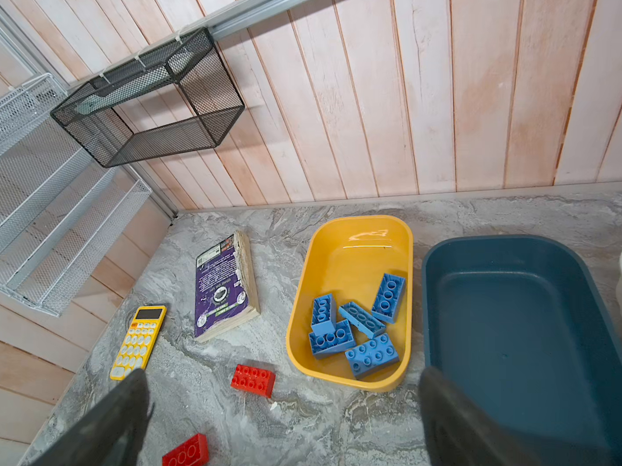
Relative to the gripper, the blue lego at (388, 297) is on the right.
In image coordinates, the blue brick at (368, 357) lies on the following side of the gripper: right.
